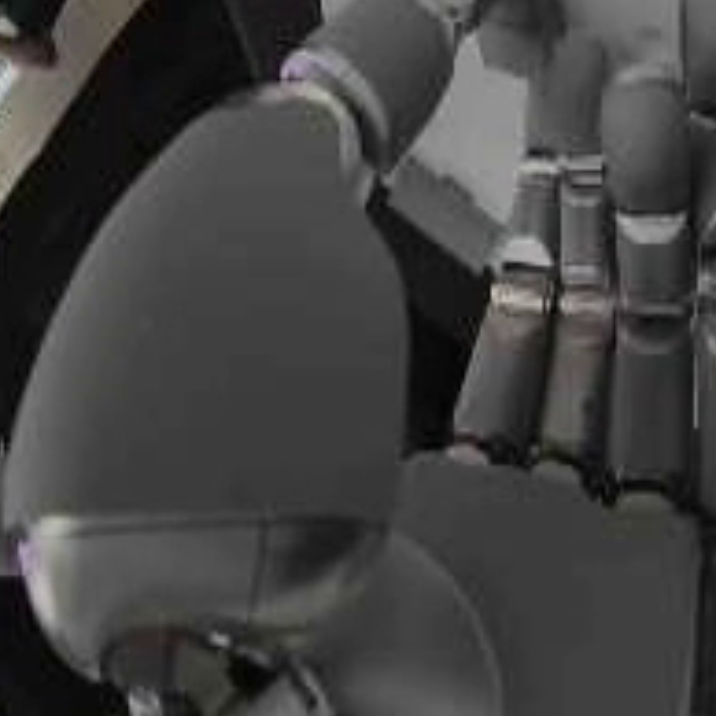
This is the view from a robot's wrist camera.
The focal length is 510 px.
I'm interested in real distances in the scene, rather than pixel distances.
1. Can you estimate how far pixel column 12, row 230 is from pixel column 182, row 75? Use a full sentence.
Measured point to point, pixel column 182, row 75 and pixel column 12, row 230 are 77 centimetres apart.
2. Which is nearer to us in this shot, pixel column 97, row 94 or pixel column 518, row 20? Use a full sentence.
Comparing pixel column 97, row 94 and pixel column 518, row 20, the smaller distance from the camera belongs to pixel column 518, row 20.
3. how far pixel column 97, row 94 from pixel column 64, row 256
Use a full sentence.
The direct distance between pixel column 97, row 94 and pixel column 64, row 256 works out to 44 centimetres.
4. Tell me the distance from the camera to pixel column 182, row 75. Use a full sentence.
The camera is separated from pixel column 182, row 75 by 136 centimetres.
5. the depth at pixel column 27, row 208? Tell me briefly.
Pixel column 27, row 208 is at a depth of 151 centimetres.
6. Find the real distance, not the image one, between pixel column 27, row 208 and pixel column 518, row 20. Use a full sentence.
Between pixel column 27, row 208 and pixel column 518, row 20, the distance is 185 centimetres.
7. What depth would a depth sensor at the camera report for pixel column 12, row 230? Use a full sentence.
Seen from the camera, pixel column 12, row 230 lies at a depth of 152 centimetres.
8. depth of pixel column 64, row 256
Use a full sentence.
The camera sees pixel column 64, row 256 at a depth of 144 centimetres.
